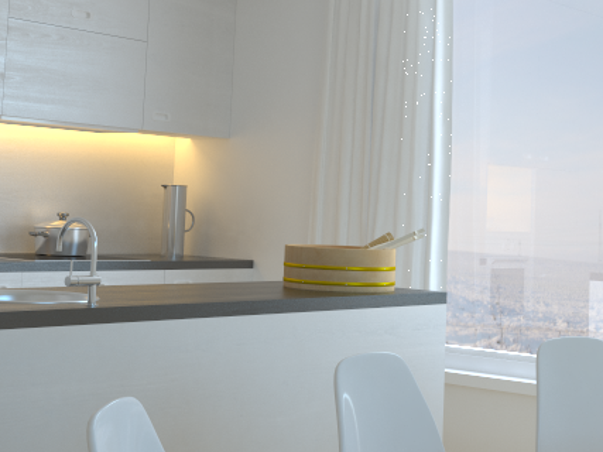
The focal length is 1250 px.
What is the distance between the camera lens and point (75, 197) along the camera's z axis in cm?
608

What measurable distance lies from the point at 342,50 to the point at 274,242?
3.30 ft

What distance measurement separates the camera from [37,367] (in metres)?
2.95

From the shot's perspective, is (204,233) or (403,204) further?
(204,233)

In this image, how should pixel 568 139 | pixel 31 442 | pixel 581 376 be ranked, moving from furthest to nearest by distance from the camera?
pixel 568 139, pixel 581 376, pixel 31 442

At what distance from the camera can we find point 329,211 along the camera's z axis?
5818mm

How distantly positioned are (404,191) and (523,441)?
116 centimetres

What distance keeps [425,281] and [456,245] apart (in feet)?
0.82

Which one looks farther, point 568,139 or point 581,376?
point 568,139

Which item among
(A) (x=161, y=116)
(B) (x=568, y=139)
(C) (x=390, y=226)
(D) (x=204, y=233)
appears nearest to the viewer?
(B) (x=568, y=139)

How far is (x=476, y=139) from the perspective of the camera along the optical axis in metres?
5.50

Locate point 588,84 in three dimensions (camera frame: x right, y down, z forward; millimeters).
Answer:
(1194, -590, 5159)

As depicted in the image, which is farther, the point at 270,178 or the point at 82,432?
the point at 270,178

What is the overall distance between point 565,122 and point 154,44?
6.49 feet

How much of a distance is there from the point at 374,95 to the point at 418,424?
117 inches

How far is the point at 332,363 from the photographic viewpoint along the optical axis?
150 inches

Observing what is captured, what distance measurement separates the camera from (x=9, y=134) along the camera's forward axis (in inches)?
227

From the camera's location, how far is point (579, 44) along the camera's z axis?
5183mm

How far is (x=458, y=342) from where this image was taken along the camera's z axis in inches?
219

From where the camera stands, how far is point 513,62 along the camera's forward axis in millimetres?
5388

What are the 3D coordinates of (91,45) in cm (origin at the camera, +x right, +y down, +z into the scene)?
(-95, -81, 560)

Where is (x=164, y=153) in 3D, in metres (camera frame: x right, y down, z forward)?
(-0.71, -0.38, 6.52)

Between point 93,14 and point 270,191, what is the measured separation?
48.7 inches
